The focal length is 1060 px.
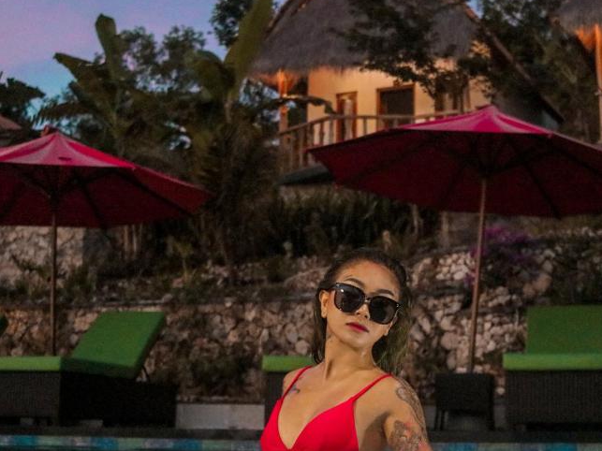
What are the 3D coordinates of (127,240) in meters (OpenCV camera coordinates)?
(-2.96, 0.25, 18.25)

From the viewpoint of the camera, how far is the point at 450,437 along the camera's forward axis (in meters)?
8.31

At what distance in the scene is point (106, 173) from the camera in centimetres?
1137

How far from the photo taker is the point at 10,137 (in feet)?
72.1

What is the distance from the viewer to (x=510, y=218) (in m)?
17.3

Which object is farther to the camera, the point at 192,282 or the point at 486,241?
the point at 192,282

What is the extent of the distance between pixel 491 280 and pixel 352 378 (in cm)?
973

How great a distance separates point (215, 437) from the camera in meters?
8.77

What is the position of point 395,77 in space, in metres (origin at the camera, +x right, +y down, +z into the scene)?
(2.04, -3.20, 22.89)

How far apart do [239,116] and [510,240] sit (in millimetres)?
6100

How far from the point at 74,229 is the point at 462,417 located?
9.42m

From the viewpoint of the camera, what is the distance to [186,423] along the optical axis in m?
12.6

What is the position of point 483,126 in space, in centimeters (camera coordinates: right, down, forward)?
(158, -85, 914)

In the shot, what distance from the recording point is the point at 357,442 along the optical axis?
3290 mm

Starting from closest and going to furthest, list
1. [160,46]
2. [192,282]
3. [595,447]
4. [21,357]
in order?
[595,447], [21,357], [192,282], [160,46]

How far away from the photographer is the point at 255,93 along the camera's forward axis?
105 feet

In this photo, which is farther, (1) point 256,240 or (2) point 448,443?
(1) point 256,240

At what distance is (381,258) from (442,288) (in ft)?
31.6

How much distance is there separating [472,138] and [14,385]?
4.86m

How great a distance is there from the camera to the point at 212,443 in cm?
869

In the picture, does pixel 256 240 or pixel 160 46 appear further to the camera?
pixel 160 46

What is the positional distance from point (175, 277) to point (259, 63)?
9.15 metres

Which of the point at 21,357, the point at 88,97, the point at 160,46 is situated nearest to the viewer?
the point at 21,357
